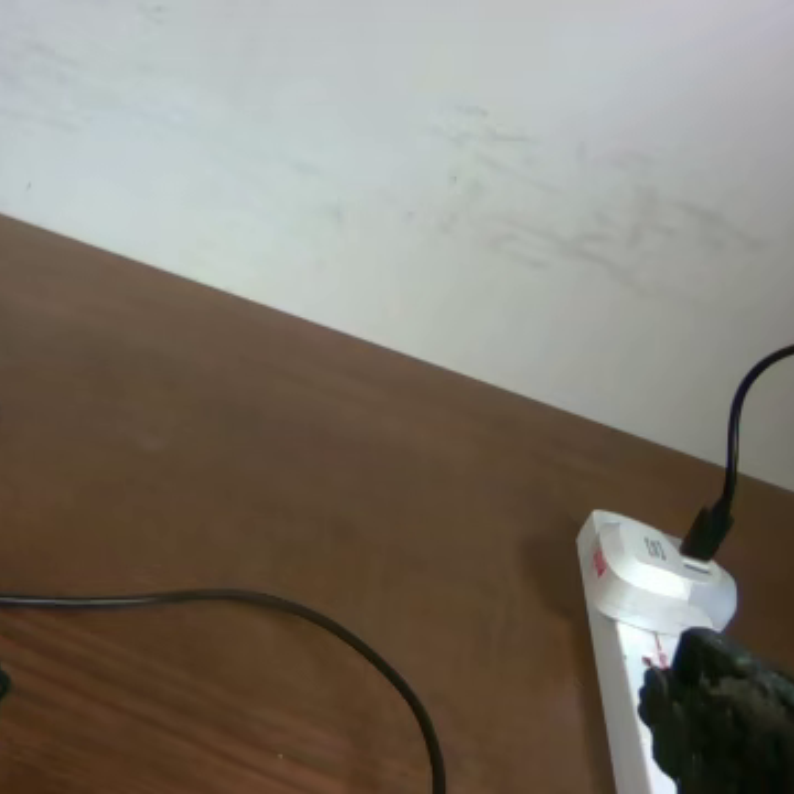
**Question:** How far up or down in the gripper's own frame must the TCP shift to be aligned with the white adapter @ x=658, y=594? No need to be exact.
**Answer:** Down by 0.16m.

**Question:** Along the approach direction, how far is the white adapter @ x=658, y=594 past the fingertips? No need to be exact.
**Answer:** 0.20m.

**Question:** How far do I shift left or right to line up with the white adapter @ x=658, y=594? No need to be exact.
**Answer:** Right by 0.16m.

